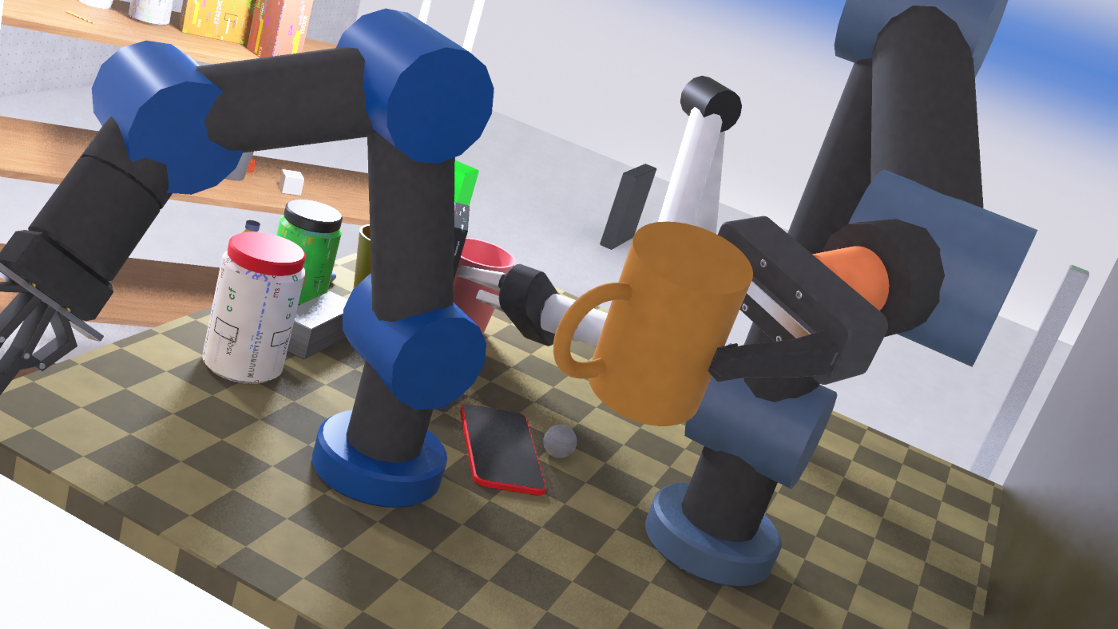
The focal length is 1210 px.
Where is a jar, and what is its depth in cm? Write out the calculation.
Pixel: (254, 307)
Opposite edges: (239, 382), (270, 234)
Apparent size = √((270 − 239)² + (382 − 234)²) = 151 px
Real size ≈ 15.6 cm
Depth = focal length × real size / apparent size = 1210 × 15.6 / 151 = 125.0 cm
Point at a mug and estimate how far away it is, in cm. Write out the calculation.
Pixel: (660, 322)
Opposite edges: (611, 408), (687, 224)
Apparent size = √((687 − 611)² + (408 − 224)²) = 199 px
Real size ≈ 11.7 cm
Depth = focal length × real size / apparent size = 1210 × 11.7 / 199 = 71.1 cm
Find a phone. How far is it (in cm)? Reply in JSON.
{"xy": [501, 450], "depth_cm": 126.7}
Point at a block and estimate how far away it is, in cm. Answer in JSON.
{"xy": [317, 325], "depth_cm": 133.6}
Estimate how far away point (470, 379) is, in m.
1.111
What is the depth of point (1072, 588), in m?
0.900
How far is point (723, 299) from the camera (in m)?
0.663
